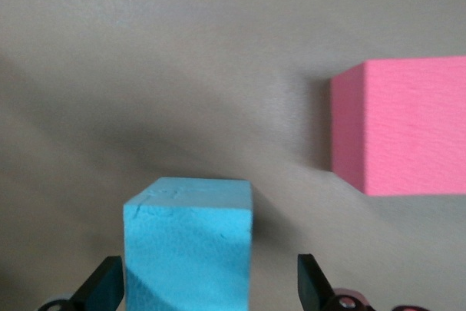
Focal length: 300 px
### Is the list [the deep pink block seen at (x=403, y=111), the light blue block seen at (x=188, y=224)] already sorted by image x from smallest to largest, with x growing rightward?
no

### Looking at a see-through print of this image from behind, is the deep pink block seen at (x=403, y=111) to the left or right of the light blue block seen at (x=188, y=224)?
left

